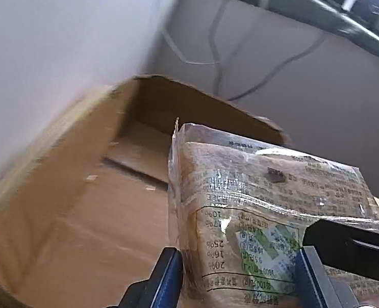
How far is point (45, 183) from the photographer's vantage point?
0.643 feet

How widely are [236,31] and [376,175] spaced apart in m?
0.540

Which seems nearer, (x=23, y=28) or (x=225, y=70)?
(x=23, y=28)

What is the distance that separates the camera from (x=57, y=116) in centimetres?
33.0

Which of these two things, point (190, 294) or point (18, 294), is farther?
point (18, 294)

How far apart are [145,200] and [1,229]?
0.135 m

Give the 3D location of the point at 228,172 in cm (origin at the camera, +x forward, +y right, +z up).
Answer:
(13.0, 1.6, -0.8)

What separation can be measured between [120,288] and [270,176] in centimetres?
13.4

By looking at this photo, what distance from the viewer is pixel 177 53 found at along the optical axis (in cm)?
69.7

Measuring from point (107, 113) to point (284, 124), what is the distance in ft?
1.829

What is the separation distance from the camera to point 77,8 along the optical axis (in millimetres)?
262

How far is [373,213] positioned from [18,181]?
0.652 feet

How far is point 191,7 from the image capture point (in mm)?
635

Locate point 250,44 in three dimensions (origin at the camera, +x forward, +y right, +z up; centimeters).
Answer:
(65.1, 12.8, 24.3)

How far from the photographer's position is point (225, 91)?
72.4 cm

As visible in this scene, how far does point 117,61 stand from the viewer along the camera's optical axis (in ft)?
1.501

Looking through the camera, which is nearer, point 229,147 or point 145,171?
point 229,147

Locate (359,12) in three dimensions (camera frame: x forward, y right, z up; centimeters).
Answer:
(65.4, 41.4, 37.3)

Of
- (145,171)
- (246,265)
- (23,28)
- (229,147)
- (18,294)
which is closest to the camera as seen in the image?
(246,265)

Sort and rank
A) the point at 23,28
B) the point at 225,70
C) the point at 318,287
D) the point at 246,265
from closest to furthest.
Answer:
the point at 318,287
the point at 246,265
the point at 23,28
the point at 225,70

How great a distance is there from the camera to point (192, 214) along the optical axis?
116 millimetres

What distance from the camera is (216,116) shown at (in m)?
0.335

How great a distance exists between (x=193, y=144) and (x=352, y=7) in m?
0.706
